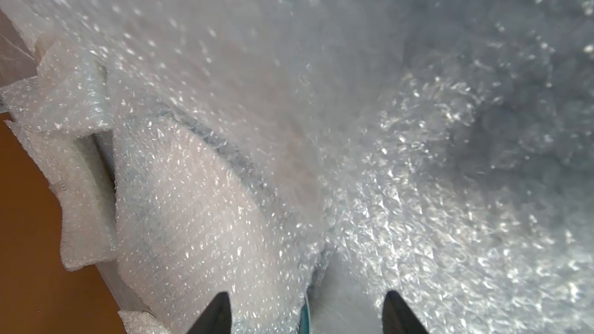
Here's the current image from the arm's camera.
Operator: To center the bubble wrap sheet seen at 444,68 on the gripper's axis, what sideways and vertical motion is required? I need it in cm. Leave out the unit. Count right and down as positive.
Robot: [4.7, -6.4]
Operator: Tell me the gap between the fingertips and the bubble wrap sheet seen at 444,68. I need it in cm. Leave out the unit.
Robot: 8.9
